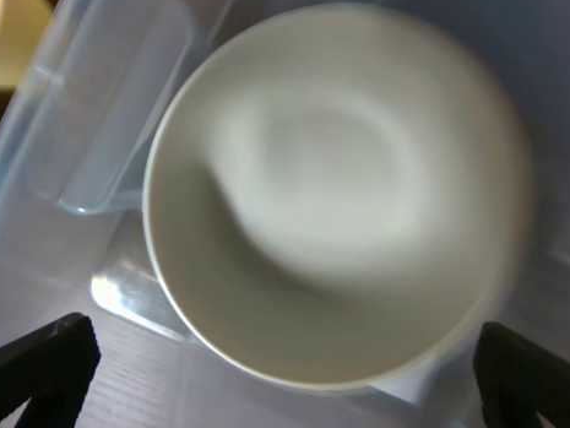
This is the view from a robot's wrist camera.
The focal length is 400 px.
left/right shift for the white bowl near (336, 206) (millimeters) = 32 to the right
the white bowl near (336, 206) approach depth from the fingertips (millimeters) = 139
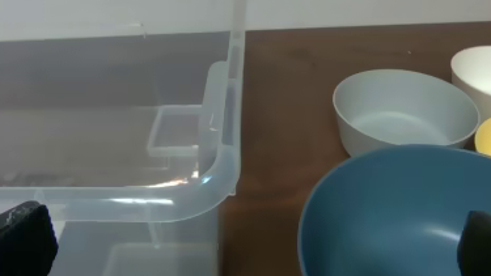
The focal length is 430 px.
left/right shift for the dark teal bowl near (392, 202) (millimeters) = 95 to the right
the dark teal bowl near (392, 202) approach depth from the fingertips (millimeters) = 158
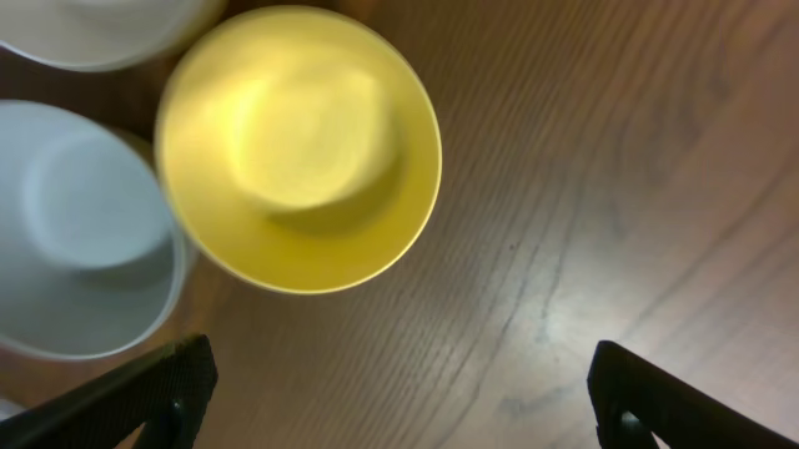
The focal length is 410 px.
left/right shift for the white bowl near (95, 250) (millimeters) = 169 to the left
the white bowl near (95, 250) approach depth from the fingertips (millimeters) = 125
